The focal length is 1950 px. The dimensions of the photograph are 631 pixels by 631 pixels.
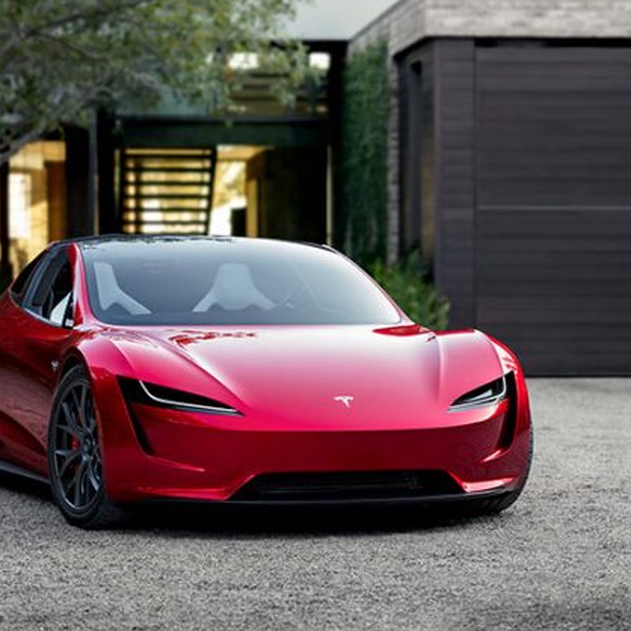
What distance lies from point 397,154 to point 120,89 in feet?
10.5

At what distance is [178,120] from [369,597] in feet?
67.6

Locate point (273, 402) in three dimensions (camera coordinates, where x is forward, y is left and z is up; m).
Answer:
(7.83, 0.17, -0.35)

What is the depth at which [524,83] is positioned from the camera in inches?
759

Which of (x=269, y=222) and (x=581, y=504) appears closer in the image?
(x=581, y=504)

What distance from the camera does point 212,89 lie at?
19.9 metres

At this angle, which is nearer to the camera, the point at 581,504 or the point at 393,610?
the point at 393,610

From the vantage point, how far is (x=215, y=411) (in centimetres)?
778

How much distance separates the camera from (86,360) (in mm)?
8171

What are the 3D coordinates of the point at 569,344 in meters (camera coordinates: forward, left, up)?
(19.26, -2.52, -0.29)

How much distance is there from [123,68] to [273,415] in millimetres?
11430

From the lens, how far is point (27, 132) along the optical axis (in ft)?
73.4

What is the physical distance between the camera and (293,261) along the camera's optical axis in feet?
31.2

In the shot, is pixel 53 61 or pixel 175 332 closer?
pixel 175 332

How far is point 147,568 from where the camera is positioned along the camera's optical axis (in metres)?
7.06

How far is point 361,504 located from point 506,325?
11.6 metres

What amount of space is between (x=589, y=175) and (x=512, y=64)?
1353 mm

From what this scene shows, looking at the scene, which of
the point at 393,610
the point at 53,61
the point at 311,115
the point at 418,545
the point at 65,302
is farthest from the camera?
the point at 311,115

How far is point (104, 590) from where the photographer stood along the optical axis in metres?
6.59

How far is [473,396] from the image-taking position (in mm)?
8193

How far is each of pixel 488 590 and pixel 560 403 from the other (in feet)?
30.3

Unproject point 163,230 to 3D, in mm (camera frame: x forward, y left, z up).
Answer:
(29192, 2271, 1277)

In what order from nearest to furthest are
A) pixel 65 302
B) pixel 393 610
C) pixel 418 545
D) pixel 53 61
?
pixel 393 610
pixel 418 545
pixel 65 302
pixel 53 61
